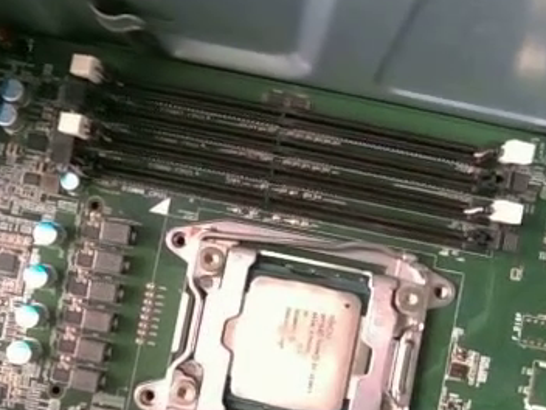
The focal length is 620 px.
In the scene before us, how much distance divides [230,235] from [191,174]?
0.026 m

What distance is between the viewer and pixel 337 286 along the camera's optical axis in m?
0.211

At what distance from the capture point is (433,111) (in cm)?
22.7

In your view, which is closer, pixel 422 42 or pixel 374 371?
pixel 422 42

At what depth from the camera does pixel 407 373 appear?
20.6 centimetres

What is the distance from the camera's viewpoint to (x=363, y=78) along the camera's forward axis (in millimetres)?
211

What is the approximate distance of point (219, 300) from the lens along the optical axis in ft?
0.681

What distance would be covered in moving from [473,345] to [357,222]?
6.0cm

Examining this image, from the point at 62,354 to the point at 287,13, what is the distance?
0.135 metres

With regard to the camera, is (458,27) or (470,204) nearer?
(458,27)

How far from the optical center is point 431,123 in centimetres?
22.4

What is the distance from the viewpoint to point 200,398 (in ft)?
0.662

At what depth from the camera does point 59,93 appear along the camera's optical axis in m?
0.223

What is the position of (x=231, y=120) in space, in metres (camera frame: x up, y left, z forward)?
(0.030, 0.015, 0.223)

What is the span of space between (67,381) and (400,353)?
0.380ft

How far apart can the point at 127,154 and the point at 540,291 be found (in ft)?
0.507

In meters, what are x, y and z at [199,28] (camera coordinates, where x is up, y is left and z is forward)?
(0.058, 0.024, 0.208)

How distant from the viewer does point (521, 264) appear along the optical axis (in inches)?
8.63

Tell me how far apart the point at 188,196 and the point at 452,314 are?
0.335 ft

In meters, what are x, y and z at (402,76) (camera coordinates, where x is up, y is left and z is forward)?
(0.041, -0.042, 0.205)
